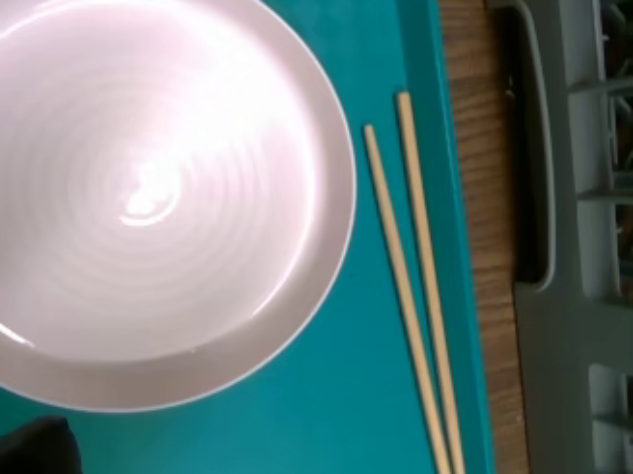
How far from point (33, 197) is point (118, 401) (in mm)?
89

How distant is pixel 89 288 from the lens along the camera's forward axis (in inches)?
10.65

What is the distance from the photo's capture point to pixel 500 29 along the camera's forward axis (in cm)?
33.0

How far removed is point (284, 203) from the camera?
294mm

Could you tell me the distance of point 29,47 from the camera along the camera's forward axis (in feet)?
0.834

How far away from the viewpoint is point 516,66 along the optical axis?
13.15 inches

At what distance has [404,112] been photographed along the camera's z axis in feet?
1.016

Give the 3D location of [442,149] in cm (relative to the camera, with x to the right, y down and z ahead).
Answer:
(6.4, -4.4, 31.1)

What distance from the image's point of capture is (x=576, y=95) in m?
0.286

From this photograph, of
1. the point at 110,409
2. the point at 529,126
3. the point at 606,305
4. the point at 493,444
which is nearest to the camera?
the point at 110,409

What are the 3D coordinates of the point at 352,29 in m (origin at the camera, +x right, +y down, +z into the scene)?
(0.018, -0.100, 0.302)

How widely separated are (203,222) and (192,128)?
1.63 inches

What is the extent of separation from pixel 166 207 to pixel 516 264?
0.636 feet

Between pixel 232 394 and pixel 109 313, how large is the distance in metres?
0.069

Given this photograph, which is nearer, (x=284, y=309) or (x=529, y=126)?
(x=284, y=309)

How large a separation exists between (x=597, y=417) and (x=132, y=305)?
9.12 inches

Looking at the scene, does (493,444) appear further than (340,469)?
Yes

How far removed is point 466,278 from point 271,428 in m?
0.123

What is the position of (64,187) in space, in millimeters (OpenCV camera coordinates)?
(-101, -20, 265)

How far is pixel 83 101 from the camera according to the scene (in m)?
0.264

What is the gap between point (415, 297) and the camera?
1.068 feet

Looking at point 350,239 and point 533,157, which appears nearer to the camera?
point 350,239

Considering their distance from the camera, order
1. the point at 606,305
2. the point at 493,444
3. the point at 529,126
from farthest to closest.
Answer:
the point at 493,444 > the point at 529,126 > the point at 606,305
